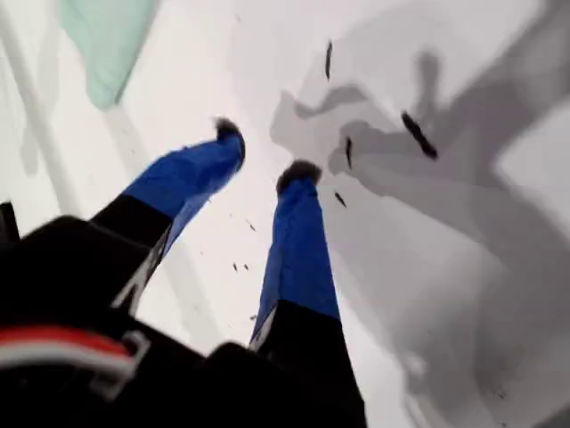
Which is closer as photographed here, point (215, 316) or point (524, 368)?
point (524, 368)

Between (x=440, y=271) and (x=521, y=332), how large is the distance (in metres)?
0.029

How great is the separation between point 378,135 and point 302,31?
46 mm

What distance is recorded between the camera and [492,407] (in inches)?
5.91

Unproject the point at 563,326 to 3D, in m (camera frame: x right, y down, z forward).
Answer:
(0.081, 0.032, 0.127)

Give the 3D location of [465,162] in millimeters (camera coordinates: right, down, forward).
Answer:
(54, -15, 130)

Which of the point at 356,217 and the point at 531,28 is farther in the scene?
the point at 356,217

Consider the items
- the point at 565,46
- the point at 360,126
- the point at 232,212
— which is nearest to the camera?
the point at 565,46

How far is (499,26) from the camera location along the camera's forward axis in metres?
0.114

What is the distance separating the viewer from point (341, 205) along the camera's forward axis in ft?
0.542

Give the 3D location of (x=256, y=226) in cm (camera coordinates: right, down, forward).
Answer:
(-1.2, 0.5, 20.1)

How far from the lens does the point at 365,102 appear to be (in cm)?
14.6

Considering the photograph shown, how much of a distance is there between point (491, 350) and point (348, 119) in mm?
90

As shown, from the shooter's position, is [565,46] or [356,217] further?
[356,217]

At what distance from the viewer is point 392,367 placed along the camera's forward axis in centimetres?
17.4

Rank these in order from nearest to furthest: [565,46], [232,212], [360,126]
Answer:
1. [565,46]
2. [360,126]
3. [232,212]

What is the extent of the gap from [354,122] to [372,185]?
0.074 feet

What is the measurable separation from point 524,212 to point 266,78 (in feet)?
0.335

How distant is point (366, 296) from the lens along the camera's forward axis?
0.562ft

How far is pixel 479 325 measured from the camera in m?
0.144

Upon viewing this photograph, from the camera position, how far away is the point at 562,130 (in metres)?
0.112

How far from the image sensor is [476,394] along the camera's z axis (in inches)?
6.01

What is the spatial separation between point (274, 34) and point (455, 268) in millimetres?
104
